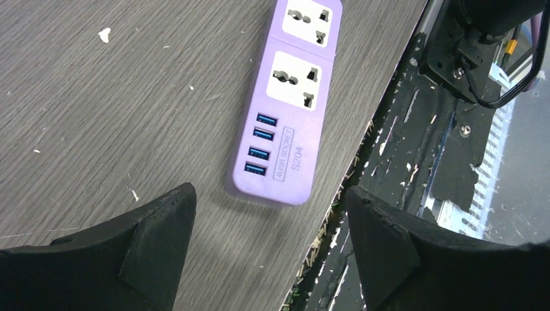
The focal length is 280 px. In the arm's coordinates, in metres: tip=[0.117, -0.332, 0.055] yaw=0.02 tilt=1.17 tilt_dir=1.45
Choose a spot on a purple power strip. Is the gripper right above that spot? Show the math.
Purple power strip: pixel (289, 110)
Going straight down, the gripper lands at: (264, 193)
Error right in the picture ≈ 0.014 m
Error up in the picture ≈ 0.052 m
Picture right, in the arm's axes = (cos(yaw), sin(yaw)) = (cos(0.02), sin(0.02)) = (1.000, 0.020)
Picture up, in the arm's axes = (-sin(yaw), cos(yaw)) = (-0.020, 1.000)
Move = error right · picture right + error up · picture up = 0.014 · (1.000, 0.020) + 0.052 · (-0.020, 1.000) = (0.013, 0.052) m
Target = tip + move = (0.117, -0.332) + (0.013, 0.052) = (0.130, -0.280) m
Length of the move = √(0.013² + 0.052²) = 0.054 m
Lined up (within 0.02 m)? 0.054 ≥ 0.02, so no
